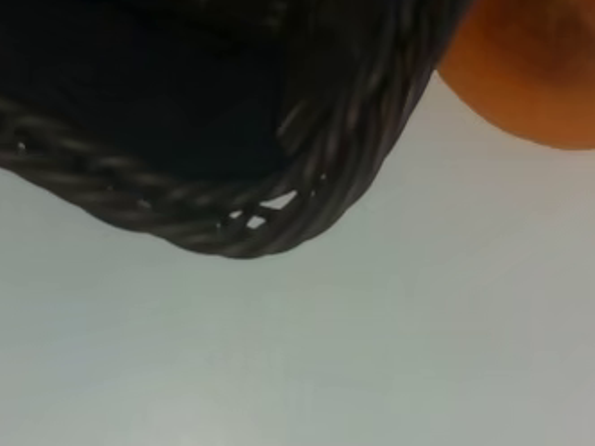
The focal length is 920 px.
Input: Depth of the spot at pixel x=305, y=330 from the viewer? Report lengths in inches. Round it.
Output: ~11 inches.
Input: How far does the camera sit from the spot at pixel x=332, y=369? Report lengths in inches. Round it.
Output: ~11 inches.
Input: How far do you reckon the spot at pixel x=305, y=330 is from the spot at pixel x=147, y=351? Report lengths in inches. Round it.
Output: ~2 inches.
